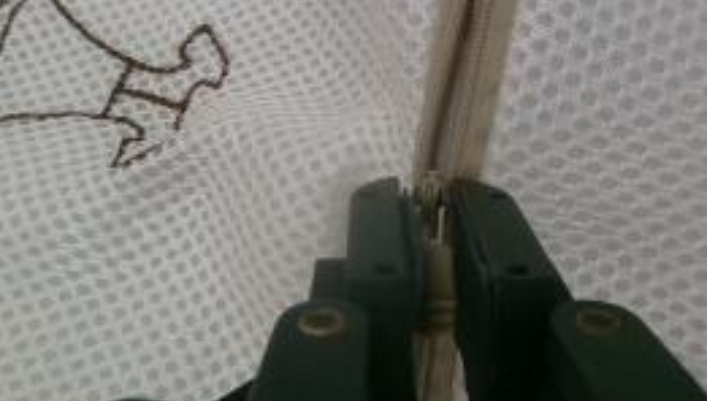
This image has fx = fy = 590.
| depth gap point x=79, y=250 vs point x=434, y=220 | 3.0 centimeters |
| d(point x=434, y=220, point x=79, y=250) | 8.3 centimeters |
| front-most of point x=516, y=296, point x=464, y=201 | point x=516, y=296 |
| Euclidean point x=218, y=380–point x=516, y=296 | 5.5 centimeters |
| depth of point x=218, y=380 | 10.2 centimeters |
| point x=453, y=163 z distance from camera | 10.8 centimeters |
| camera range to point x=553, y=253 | 10.8 centimeters |
